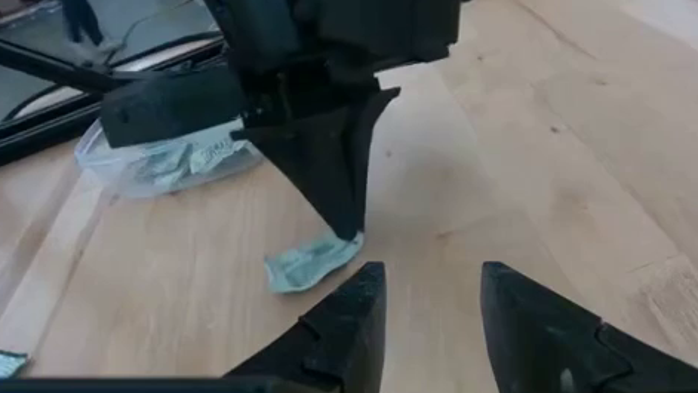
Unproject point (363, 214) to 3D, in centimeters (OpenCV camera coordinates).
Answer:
(0.8, 0.9, 25.6)

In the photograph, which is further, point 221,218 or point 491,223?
point 221,218

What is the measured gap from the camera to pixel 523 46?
0.35 m

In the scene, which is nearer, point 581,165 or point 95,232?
point 581,165

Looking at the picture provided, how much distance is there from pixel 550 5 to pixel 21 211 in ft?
1.61

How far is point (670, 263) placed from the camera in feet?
0.61

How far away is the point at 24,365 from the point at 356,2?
271 millimetres

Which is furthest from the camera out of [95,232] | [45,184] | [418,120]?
[45,184]

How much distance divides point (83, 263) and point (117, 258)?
0.096 feet

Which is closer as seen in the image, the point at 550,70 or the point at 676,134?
the point at 676,134

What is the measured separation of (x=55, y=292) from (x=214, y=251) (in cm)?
11.7

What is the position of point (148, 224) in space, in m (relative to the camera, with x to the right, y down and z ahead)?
(-0.141, 0.020, 0.352)

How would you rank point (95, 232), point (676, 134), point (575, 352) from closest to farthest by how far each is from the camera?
point (575, 352) → point (676, 134) → point (95, 232)

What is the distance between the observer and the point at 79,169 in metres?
0.47

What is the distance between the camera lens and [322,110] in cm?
21.4

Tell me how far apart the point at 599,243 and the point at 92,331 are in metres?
0.28

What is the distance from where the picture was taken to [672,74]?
0.27 metres

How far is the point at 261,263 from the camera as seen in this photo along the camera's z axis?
27.7cm

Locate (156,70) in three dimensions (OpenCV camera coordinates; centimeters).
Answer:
(-20.7, -13.6, 53.7)

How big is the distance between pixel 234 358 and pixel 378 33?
162mm

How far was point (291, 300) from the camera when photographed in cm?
24.9

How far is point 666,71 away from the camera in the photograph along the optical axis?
27.5cm

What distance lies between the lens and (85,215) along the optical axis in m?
0.39
